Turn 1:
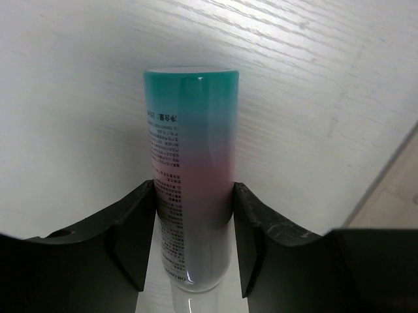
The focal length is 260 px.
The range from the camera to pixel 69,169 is 164 mm.
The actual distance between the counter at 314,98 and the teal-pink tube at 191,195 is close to 92 mm.
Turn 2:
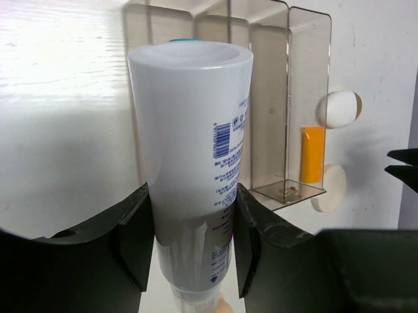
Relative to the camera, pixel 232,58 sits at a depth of 82 mm.
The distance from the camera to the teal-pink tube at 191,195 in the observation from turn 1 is 120 mm.
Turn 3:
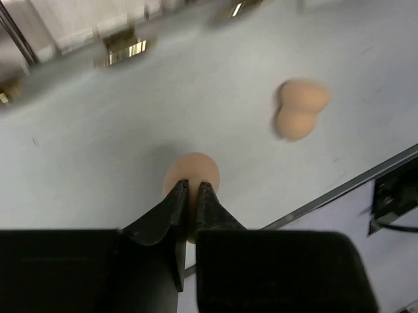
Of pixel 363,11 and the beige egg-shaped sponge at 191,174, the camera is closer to the beige egg-shaped sponge at 191,174.
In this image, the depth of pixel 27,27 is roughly 151 mm.
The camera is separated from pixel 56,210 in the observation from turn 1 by 177 mm.
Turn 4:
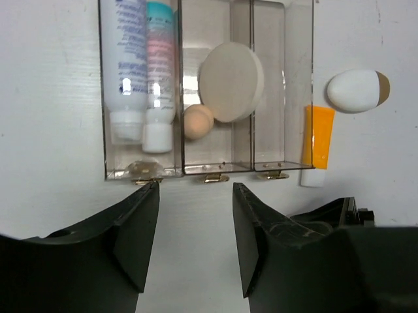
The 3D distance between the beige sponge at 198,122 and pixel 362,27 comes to 309 mm.
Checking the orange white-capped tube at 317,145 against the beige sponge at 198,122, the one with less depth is the beige sponge.
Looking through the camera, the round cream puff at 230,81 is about 285 mm away.
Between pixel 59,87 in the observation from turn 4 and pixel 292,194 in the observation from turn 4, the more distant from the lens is pixel 292,194 in the observation from turn 4.
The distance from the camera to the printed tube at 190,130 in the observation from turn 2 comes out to 84 mm.
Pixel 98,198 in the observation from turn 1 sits 173 mm from the camera.
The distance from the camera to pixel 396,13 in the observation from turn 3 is 238 mm.
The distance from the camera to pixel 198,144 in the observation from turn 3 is 230 mm.
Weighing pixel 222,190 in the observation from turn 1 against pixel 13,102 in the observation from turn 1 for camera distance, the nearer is pixel 222,190 in the observation from turn 1.
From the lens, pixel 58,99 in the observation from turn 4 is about 293 mm away.
